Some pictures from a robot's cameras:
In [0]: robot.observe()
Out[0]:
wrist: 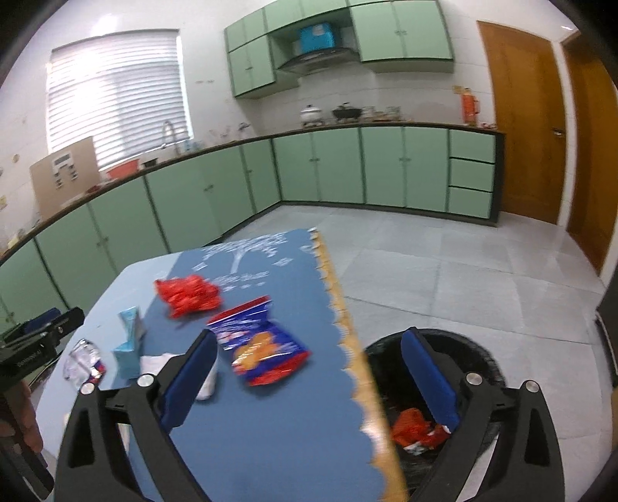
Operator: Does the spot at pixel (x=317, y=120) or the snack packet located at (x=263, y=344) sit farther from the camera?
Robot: The spot at pixel (x=317, y=120).
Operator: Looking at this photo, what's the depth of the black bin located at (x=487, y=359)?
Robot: 0.38 metres.
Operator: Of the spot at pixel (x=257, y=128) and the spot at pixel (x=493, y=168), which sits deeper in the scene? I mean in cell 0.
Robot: The spot at pixel (x=257, y=128).
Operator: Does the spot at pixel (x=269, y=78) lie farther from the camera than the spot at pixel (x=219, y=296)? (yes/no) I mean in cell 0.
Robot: Yes.
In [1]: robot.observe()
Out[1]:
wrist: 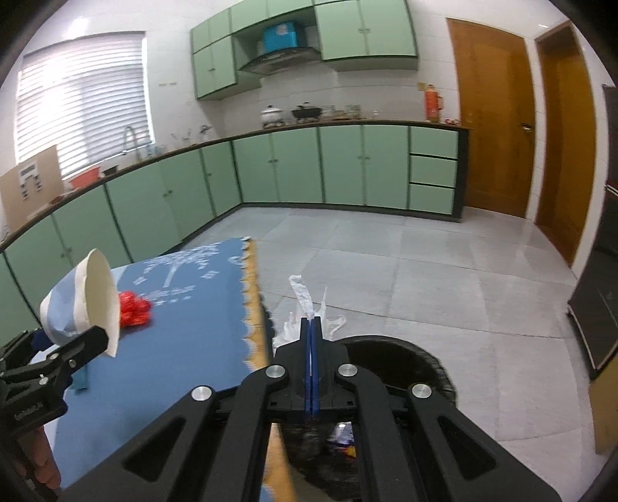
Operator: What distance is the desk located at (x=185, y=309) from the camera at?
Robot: 0.34 metres.
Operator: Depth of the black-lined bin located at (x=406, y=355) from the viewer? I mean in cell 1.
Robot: 0.47 metres.
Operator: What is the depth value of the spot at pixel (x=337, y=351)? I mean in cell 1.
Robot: 0.10 metres.
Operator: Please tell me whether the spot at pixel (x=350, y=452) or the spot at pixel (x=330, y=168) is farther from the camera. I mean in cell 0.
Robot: The spot at pixel (x=330, y=168).
